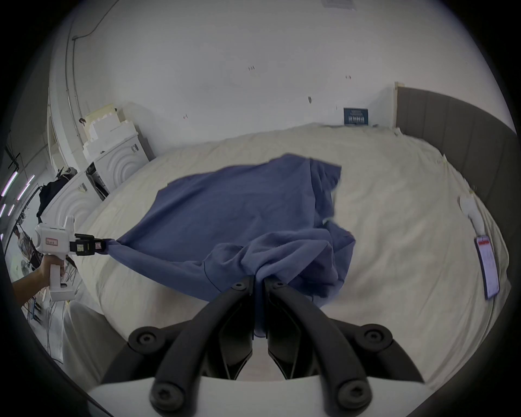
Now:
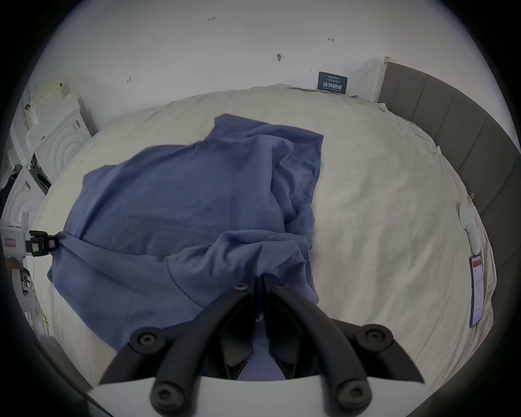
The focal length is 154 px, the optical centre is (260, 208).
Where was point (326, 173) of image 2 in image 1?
[343, 186]
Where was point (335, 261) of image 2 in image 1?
[347, 230]
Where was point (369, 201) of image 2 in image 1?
[371, 200]
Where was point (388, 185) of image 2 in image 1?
[387, 190]
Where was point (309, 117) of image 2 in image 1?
[335, 152]
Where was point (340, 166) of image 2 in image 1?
[353, 181]
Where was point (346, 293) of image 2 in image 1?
[355, 246]
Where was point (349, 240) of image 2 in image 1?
[356, 220]
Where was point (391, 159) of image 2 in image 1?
[393, 173]
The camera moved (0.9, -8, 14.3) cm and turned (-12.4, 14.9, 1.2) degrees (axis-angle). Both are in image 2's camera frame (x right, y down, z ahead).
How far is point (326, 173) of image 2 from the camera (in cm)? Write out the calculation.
Match in image 1: (343, 186)
Lens distortion: too large to triangulate
Estimated depth ≈ 21.6 cm
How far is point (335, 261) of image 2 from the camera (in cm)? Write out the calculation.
Match in image 1: (347, 230)
Lens distortion: too large to triangulate
Estimated depth ≈ 14.9 cm
